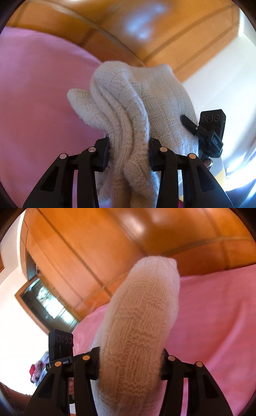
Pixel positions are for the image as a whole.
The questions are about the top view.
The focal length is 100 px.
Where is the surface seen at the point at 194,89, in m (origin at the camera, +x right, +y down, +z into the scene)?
(0.810, -0.207, 0.991)

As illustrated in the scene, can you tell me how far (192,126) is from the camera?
0.132m

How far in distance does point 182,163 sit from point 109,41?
1.624 ft

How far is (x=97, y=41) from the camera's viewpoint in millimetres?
360

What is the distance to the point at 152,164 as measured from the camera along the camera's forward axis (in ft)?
0.222

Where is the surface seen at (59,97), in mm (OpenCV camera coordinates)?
(-138, -17, 160)

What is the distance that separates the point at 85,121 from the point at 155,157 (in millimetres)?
88

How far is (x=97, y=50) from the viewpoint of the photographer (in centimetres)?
39.9

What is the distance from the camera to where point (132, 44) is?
44.4 centimetres

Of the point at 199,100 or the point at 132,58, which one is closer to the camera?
the point at 132,58

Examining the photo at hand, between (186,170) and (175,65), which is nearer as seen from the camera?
(186,170)

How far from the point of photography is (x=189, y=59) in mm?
715

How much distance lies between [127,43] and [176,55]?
42.3 centimetres

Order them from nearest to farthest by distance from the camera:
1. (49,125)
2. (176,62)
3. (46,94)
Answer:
(49,125) < (46,94) < (176,62)

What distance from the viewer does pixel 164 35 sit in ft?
1.457

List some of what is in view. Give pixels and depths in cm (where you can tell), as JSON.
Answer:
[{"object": "white wall", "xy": [224, 77]}, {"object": "cream knitted garment", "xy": [139, 102], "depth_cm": 10.0}, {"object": "pink bedspread", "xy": [35, 96]}]

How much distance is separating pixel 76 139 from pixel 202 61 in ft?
4.172

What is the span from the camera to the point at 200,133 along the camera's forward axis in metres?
0.131
